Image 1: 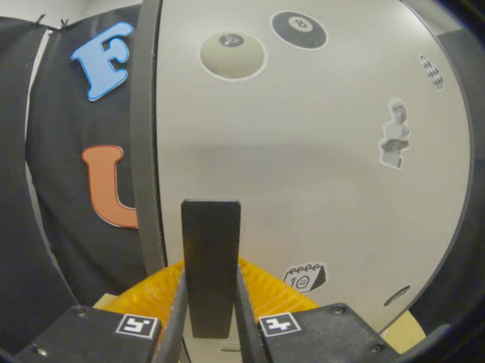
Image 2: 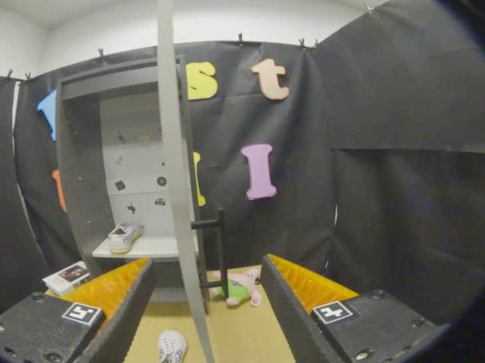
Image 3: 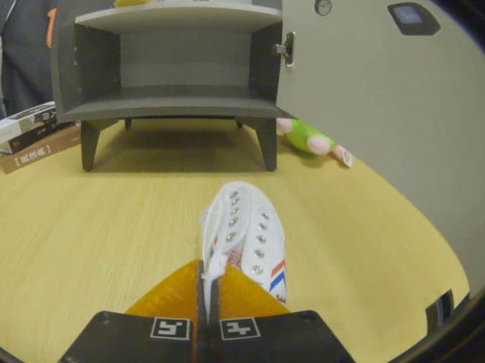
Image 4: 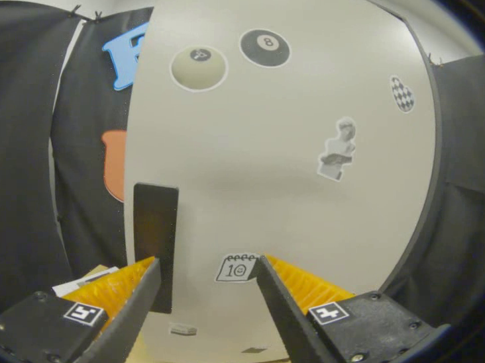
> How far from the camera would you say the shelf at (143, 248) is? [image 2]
roughly 58.7cm
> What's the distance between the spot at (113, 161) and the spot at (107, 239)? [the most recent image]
roughly 37.2cm
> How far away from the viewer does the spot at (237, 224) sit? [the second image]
roughly 108.6cm
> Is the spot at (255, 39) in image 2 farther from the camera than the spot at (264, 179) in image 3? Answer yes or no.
yes
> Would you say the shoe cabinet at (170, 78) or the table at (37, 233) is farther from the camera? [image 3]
the shoe cabinet
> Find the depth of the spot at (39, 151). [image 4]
roughly 61.1cm
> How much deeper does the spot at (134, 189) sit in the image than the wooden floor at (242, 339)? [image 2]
roughly 23.8cm
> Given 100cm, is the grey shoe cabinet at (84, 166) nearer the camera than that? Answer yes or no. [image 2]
yes
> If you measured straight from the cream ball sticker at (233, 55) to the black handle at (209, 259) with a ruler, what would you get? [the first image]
roughly 14.7cm
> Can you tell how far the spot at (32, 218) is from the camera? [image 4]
roughly 58.6cm
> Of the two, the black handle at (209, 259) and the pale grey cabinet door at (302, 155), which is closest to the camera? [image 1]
the black handle
